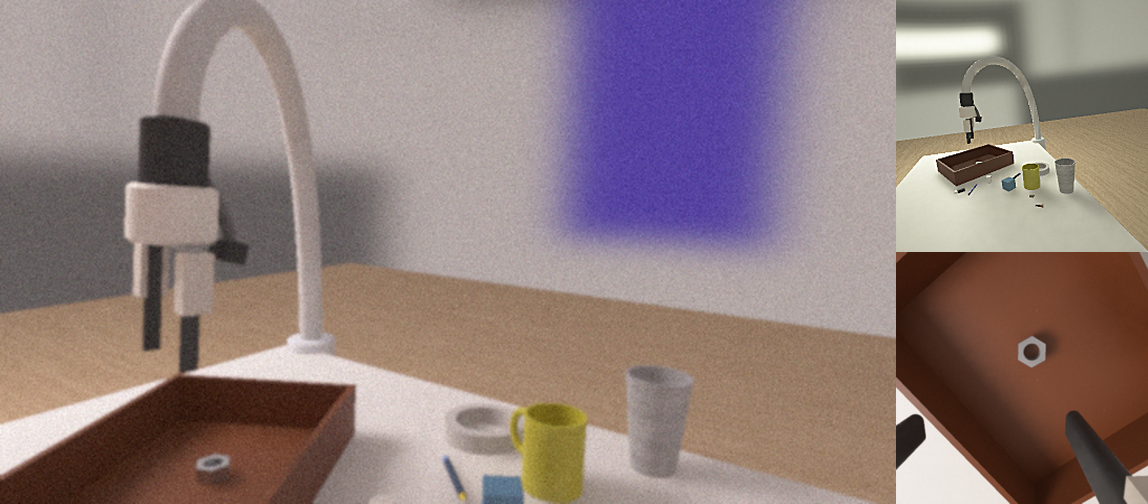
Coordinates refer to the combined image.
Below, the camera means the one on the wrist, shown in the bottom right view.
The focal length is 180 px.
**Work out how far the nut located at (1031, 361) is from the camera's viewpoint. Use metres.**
Roughly 0.215 m from the viewpoint.

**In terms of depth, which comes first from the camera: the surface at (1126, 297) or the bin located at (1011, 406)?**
Pretty sure it's the surface at (1126, 297).

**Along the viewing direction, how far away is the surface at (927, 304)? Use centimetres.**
That's 21.5 cm.

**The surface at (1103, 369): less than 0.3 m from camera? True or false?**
True.

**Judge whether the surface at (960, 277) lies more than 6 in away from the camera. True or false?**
True.

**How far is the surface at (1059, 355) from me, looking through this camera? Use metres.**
Somewhere near 0.230 m.

